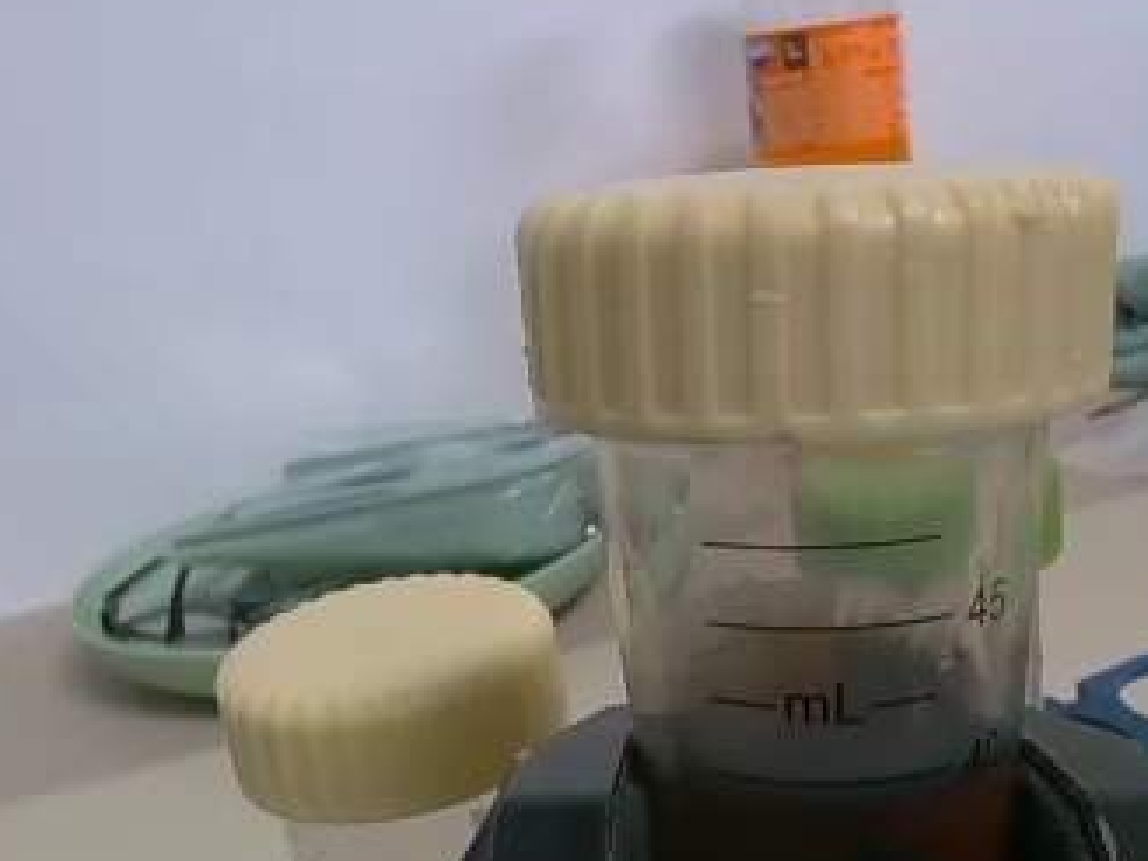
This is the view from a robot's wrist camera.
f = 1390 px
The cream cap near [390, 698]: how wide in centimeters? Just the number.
3.7
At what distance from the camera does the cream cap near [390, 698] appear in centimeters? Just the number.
13.8
